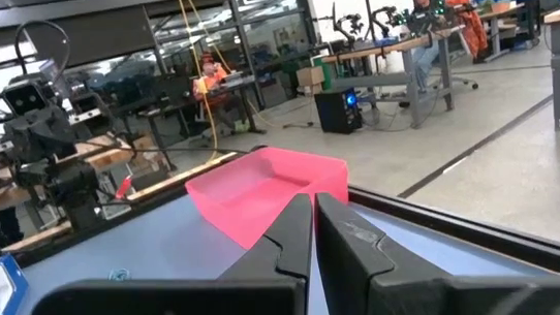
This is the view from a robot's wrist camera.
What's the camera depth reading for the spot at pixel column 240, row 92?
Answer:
17.2 ft
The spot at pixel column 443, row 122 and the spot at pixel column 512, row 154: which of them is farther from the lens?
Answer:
the spot at pixel column 443, row 122
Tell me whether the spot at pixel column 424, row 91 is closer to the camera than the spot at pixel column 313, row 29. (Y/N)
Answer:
Y
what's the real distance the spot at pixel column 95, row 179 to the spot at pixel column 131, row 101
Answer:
13.0 ft
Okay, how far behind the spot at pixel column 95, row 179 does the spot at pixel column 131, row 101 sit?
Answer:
11.7 ft
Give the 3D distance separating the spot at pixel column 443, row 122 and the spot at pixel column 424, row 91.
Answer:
1.5 ft
